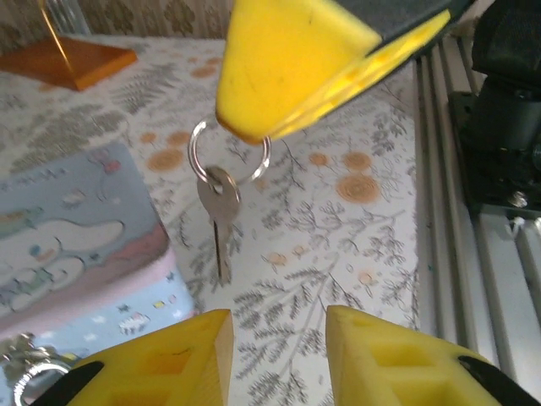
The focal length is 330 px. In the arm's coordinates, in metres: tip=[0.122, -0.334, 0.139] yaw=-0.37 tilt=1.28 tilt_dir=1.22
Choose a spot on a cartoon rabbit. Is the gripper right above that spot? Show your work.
Cartoon rabbit: at (32, 270)
Where the gripper would land: below the picture
Offset right in the picture ≈ -0.132 m
Offset up in the picture ≈ 0.056 m
Picture right, in the arm's axes = (cos(yaw), sin(yaw)) = (cos(-0.37), sin(-0.37)) = (0.932, -0.362)
Picture up, in the arm's axes = (-sin(yaw), cos(yaw)) = (0.362, 0.932)
Move = offset right × picture right + offset up × picture up = -0.132 × (0.932, -0.362) + 0.056 × (0.362, 0.932) = (-0.103, 0.100) m
Goal = tip + move = (0.122, -0.334) + (-0.103, 0.100) = (0.019, -0.234) m
Distance to move = √((-0.103)² + 0.100²) = 0.144 m
Lined up (within 0.02 m)? 0.144 ≥ 0.02, so no
